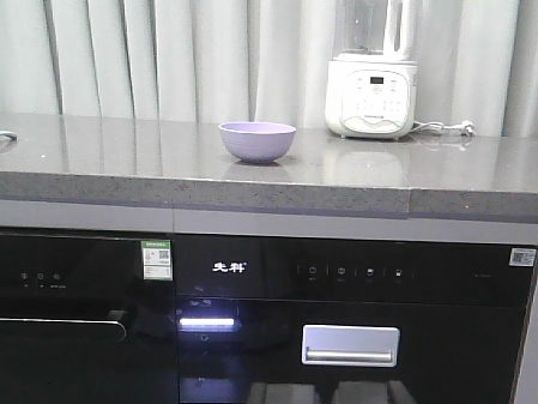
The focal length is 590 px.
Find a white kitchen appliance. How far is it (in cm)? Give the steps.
Position in the image: (372, 68)
Endpoints: (330, 65), (416, 70)
Size in the image = sqrt((416 - 330)**2 + (70 - 65)**2) = 86 px
True size ~ 18.8 cm
Distance = focal length * true size / size in the image = 590 * 18.8 / 86 = 129.0 cm
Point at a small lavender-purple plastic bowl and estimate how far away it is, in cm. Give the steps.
Position in the image: (258, 143)
Endpoints: (223, 142), (291, 142)
Size in the image = 291 - 223 = 68 px
True size ~ 11.5 cm
Distance = focal length * true size / size in the image = 590 * 11.5 / 68 = 99.8 cm
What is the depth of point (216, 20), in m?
1.417
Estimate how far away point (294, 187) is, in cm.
90.6
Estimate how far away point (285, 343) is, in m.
1.010
